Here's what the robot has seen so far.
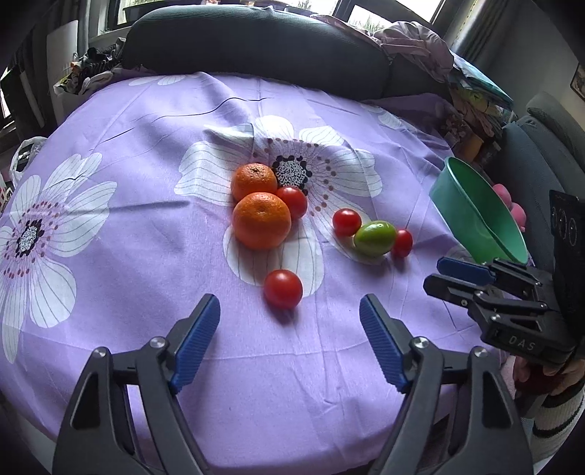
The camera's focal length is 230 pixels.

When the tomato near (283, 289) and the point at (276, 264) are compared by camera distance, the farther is the point at (276, 264).
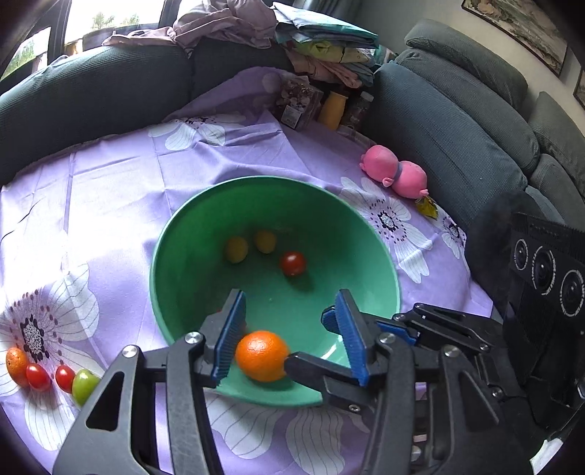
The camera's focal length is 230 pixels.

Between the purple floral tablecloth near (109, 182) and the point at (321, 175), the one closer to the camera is the purple floral tablecloth near (109, 182).
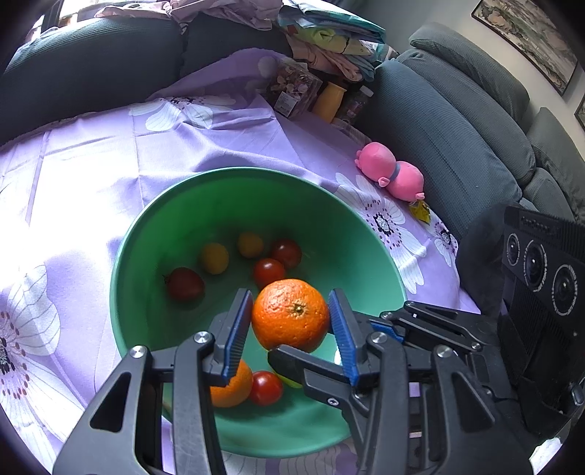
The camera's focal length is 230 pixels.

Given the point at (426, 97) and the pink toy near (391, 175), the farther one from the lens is the point at (426, 97).
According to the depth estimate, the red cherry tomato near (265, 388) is 131 millimetres from the camera.
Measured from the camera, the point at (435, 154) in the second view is 513 millimetres away.
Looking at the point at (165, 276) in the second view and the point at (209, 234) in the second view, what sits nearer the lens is the point at (165, 276) in the second view.
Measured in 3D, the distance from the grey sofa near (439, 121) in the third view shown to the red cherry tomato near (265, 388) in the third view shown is 739 millimetres.
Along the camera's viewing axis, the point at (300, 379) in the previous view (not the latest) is 87 millimetres out.
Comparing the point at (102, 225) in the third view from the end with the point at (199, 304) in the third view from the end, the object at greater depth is the point at (102, 225) in the third view from the end.
